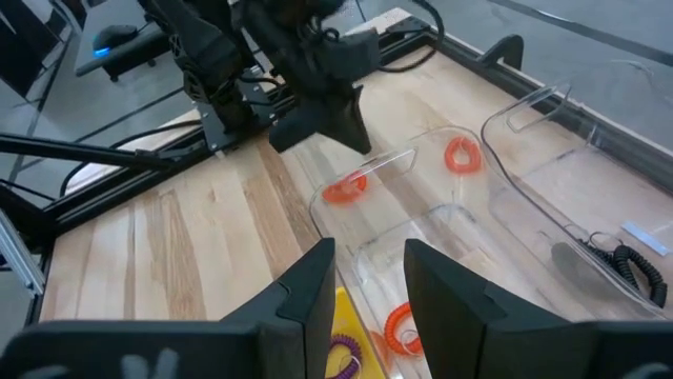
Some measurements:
the orange spring keychain at x=461, y=142 z distance from camera ... 448 millimeters
required jaw opening for the orange spring keychain at x=461, y=142 ... 43 millimeters
